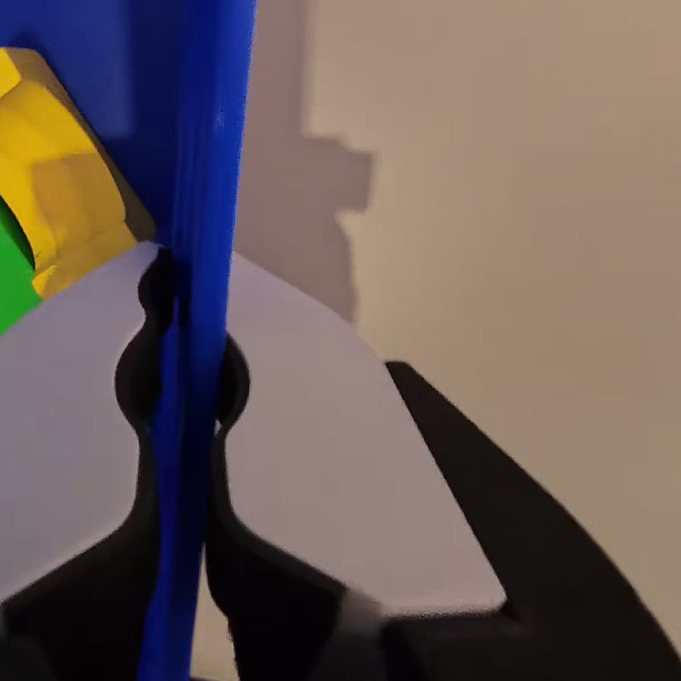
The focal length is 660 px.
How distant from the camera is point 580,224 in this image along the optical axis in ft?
0.683

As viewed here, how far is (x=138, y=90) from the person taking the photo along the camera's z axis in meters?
0.165

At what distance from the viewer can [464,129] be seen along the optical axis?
0.628ft

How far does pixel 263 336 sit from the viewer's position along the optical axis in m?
0.102

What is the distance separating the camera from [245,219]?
192 mm

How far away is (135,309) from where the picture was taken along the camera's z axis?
0.335 feet

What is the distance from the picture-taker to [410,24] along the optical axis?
0.178 metres
